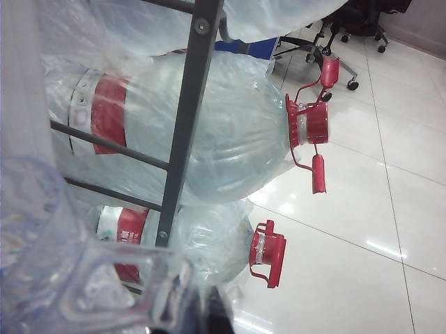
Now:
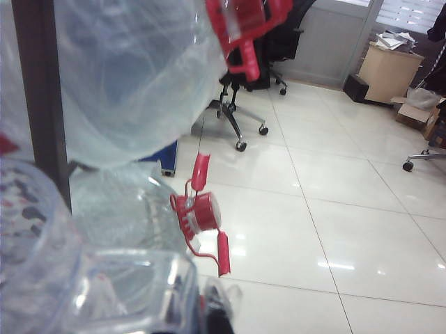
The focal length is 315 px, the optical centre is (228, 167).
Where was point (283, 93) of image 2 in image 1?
[382, 51]
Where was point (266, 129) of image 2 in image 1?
[356, 84]
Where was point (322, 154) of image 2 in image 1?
[413, 123]
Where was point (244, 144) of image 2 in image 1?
[329, 94]
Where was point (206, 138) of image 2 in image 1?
[289, 81]
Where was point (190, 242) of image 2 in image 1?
[293, 150]
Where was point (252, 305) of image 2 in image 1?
[310, 248]
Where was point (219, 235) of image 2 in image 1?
[316, 157]
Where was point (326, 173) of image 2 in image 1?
[413, 143]
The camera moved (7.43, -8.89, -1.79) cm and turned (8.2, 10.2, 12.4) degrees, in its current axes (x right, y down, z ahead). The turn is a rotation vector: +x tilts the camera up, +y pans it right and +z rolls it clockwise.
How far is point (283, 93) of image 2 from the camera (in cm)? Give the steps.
In image 1: (382, 51)
Lens distortion: small
Corrected for the turn = (382, 51) rotated by (-8.2, -10.2, -12.4) degrees = (292, 84)
Shift in x = 292 - 283 = 9 px, too small to triangulate
Depth by eye ≈ 325.3 cm
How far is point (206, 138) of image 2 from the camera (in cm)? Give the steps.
In image 1: (289, 81)
Lens distortion: small
Corrected for the turn = (289, 81) rotated by (-8.2, -10.2, -12.4) degrees = (217, 124)
Shift in y = 124 - 138 = -14 px
Pixels from centre = 124 - 167 = -43 px
Depth = (focal length · move down - pixels from centre · move ahead) / shift = (315 · (-8.89) - (-43) · (-1.79)) / (-14) = (-2800.35 - 76.97) / (-14) = -2877.32 / (-14) = 205.5 cm
